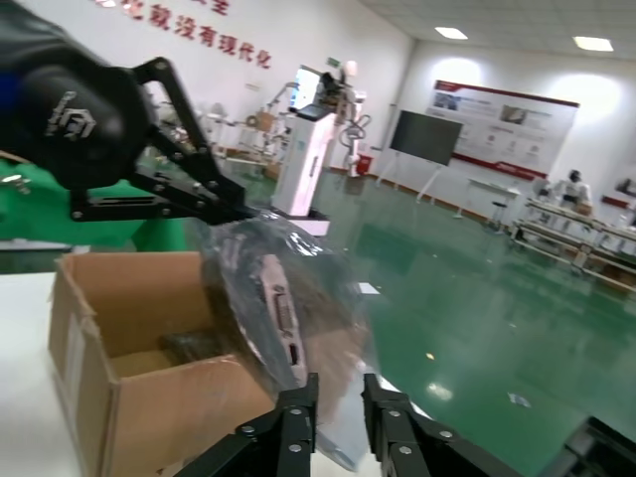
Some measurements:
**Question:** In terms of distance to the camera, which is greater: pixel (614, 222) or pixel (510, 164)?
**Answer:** pixel (510, 164)

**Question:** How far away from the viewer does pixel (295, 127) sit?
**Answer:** 317 cm

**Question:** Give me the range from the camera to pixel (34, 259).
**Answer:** 213 cm

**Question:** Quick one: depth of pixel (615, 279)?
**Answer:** 493 cm

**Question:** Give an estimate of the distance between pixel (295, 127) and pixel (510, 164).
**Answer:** 412 cm

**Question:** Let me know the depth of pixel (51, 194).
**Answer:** 116 cm

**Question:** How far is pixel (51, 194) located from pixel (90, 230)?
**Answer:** 18 cm

